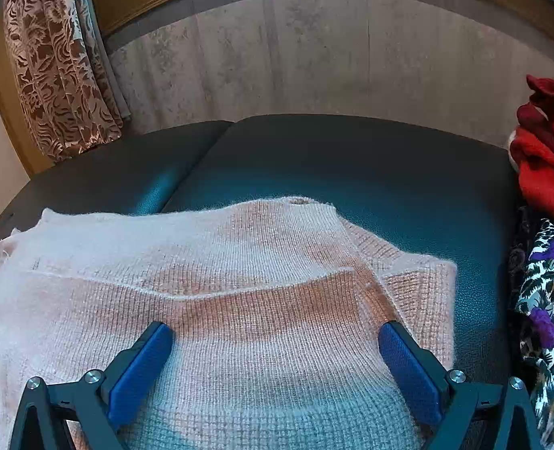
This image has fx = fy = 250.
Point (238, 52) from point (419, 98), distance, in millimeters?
around 417 mm

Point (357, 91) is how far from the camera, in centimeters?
around 46.7 cm

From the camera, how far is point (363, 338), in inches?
around 4.3 in

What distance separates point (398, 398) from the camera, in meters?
around 0.075 m

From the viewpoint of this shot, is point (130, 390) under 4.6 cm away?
no

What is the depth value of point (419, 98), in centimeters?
around 43.5 cm

